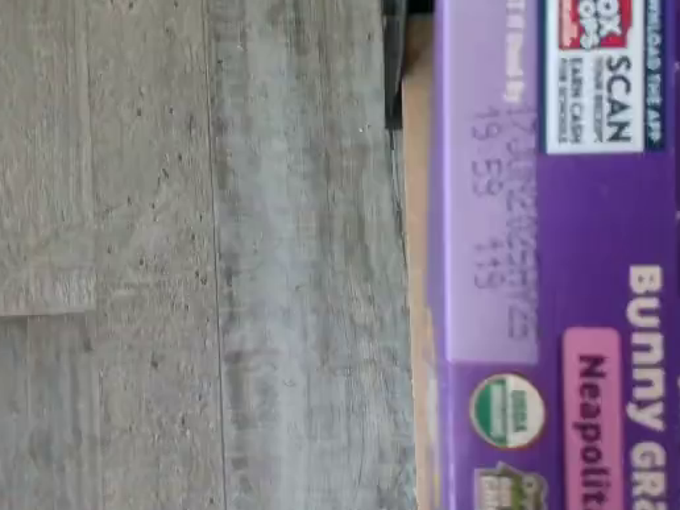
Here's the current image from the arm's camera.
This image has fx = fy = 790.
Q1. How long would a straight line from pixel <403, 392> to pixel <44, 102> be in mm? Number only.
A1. 221

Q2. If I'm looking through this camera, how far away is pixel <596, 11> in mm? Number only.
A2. 104

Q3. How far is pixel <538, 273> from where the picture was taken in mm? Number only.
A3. 105

